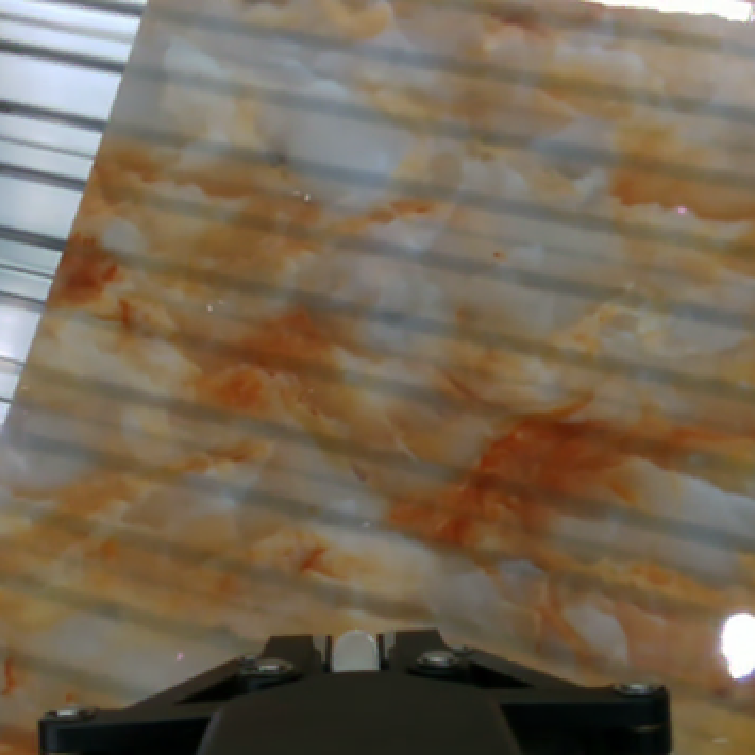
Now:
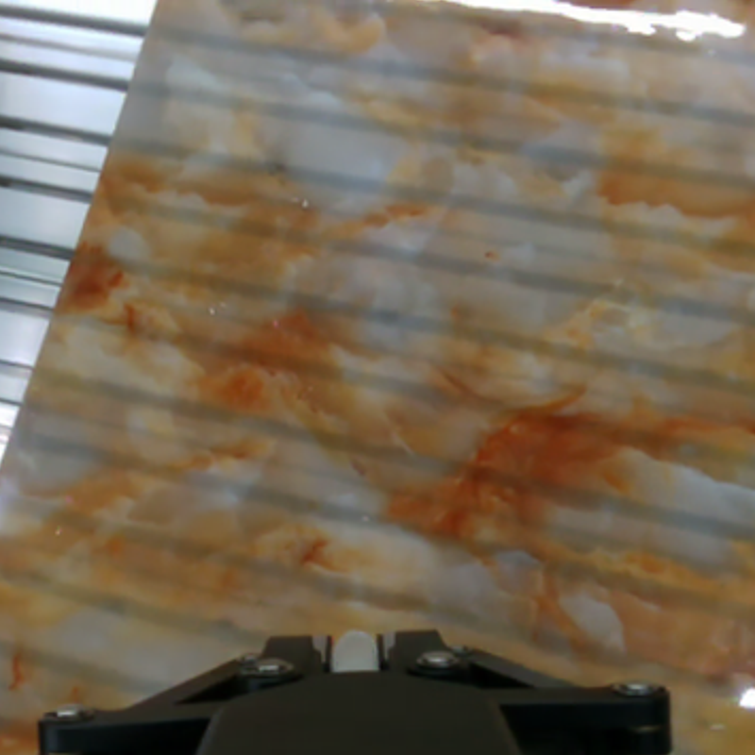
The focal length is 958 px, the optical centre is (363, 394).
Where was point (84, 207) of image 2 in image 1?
[76, 196]
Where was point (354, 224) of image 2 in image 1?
[358, 220]
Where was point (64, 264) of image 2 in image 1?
[56, 256]
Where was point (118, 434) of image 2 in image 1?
[112, 434]
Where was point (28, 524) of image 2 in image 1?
[19, 525]
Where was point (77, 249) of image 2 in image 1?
[70, 240]
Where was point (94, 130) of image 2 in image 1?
[88, 115]
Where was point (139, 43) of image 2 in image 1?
[136, 23]
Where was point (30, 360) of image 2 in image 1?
[21, 356]
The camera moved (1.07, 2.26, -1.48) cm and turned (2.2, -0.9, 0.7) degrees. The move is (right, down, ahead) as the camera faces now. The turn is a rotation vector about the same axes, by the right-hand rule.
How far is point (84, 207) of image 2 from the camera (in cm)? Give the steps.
Match in image 1: (76, 196)
Lens distortion: small
With the camera's turn undone = (76, 196) rotated by (-2.2, 0.9, -0.7) degrees = (92, 238)
Disparity in y = 238 - 207 = 31 px
Pixels from centre = 238 - 394 = -156 px
Depth = (focal length × move down - pixels from centre × move ahead) / disparity = (958 × 2.26 - (-156) × (-1.48)) / 31 = (2165.08 - 230.88) / 31 = 1934.2 / 31 = 62.4 cm
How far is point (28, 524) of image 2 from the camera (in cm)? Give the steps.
Match in image 1: (19, 525)
Lens distortion: small
With the camera's turn undone = (19, 525) rotated by (-2.2, 0.9, -0.7) degrees = (36, 566)
Disparity in y = 566 - 524 = 42 px
Pixels from centre = 566 - 394 = 172 px
Depth = (focal length × move down - pixels from centre × move ahead) / disparity = (958 × 2.26 - 172 × (-1.48)) / 42 = (2165.08 - (-254.56)) / 42 = 2419.64 / 42 = 57.6 cm
